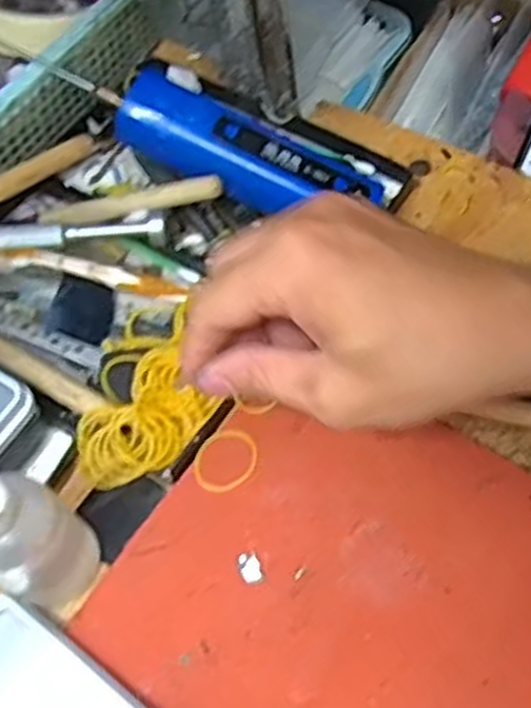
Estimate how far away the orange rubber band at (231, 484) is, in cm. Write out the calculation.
Edge pixels: (193, 461), (258, 461)
Real size across the view ≈ 2.9 cm
Size in pixels = 258 − 193 = 65 px
Focal length ≈ 830 px
Depth = focal length × real size / size in pixels = 830 × 2.9 / 65 = 37.0 cm
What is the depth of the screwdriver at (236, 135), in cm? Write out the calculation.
Edge pixels: (137, 72), (381, 204)
Real size across the view ≈ 13.8 cm
Size in pixels = √((381 − 137)² + (204 − 72)²) = 277 px
Depth = focal length × real size / size in pixels = 830 × 13.8 / 277 = 41.4 cm
